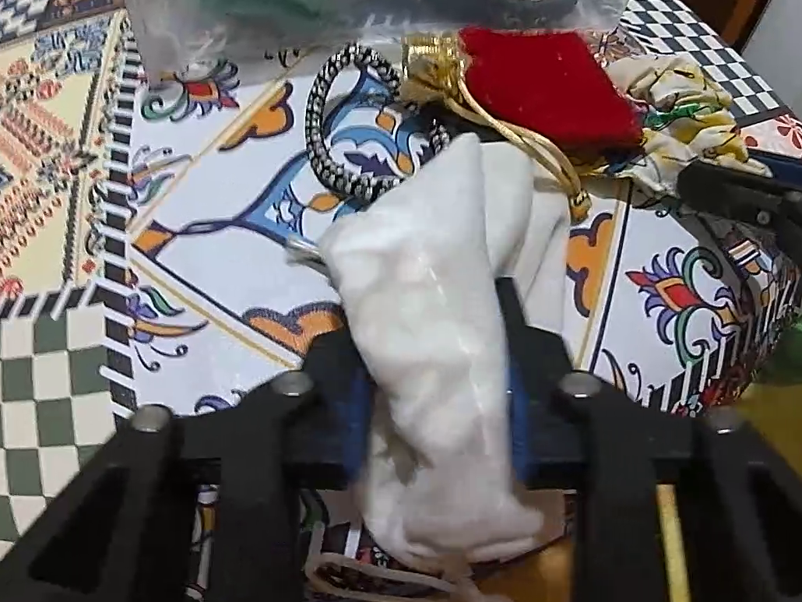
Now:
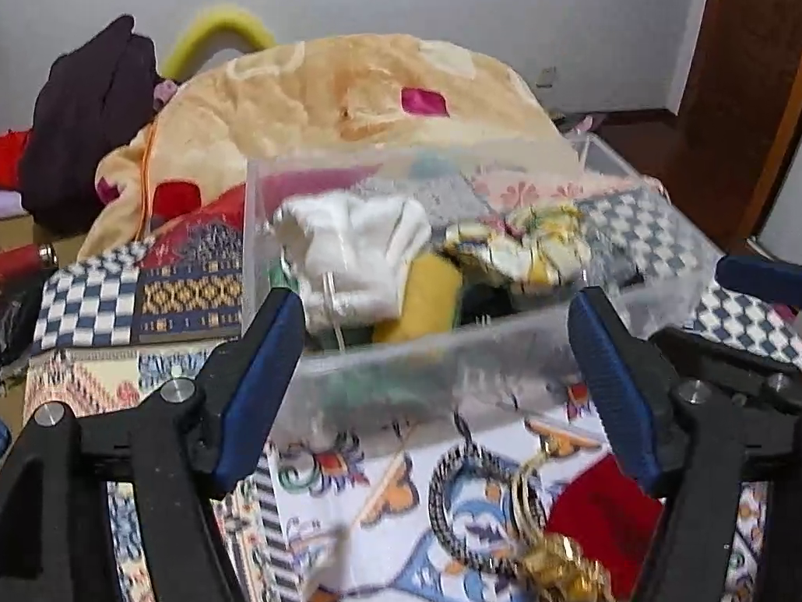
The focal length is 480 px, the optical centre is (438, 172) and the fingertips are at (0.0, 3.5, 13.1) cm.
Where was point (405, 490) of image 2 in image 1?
[279, 113]
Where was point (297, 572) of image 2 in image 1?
[131, 205]
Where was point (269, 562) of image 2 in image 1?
[105, 198]
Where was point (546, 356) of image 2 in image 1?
out of view
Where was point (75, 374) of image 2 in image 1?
out of view
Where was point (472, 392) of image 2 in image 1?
[375, 29]
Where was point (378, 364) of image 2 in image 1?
out of view
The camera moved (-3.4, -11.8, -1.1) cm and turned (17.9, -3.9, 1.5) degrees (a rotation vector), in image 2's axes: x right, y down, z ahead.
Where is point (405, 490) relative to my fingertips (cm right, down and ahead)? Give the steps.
Same point in image 1: (279, 113)
Lens distortion: too large to triangulate
Estimated depth: about 19.4 cm
Right of the camera: about -1.6 cm
Down from the camera: about 15.3 cm
From the fingertips = (right, down, depth) - fingertips = (-1.6, 15.3, 19.4) - (0.0, 3.5, 13.1) = (-1.6, 11.8, 6.3) cm
Would the fingertips close on that exact spot? no
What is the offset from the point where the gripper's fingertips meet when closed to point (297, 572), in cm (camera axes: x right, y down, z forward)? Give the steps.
Same point in image 1: (131, 205)
Lens distortion: too large to triangulate
Estimated depth: about 15.0 cm
Right of the camera: about -6.3 cm
Down from the camera: about 17.7 cm
From the fingertips = (right, down, depth) - fingertips = (-6.3, 17.7, 15.0) - (0.0, 3.5, 13.1) = (-6.3, 14.2, 1.9) cm
Would the fingertips close on that exact spot? no
